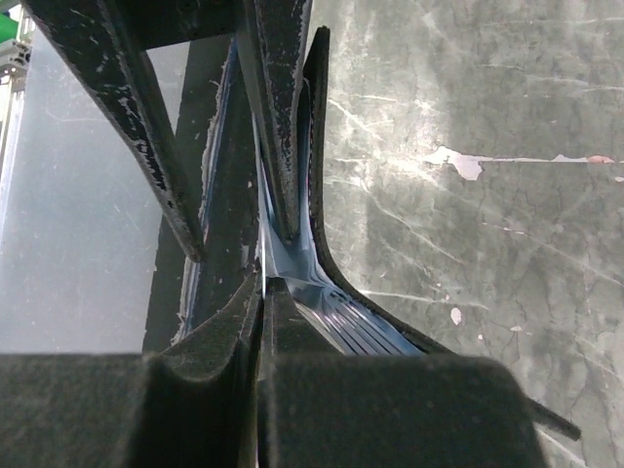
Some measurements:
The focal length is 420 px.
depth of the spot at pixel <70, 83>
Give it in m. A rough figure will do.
0.50 metres
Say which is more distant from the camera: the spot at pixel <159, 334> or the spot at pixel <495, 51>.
the spot at pixel <159, 334>
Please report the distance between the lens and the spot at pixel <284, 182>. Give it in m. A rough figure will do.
0.13 metres
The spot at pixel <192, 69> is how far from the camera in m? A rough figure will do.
0.37 metres
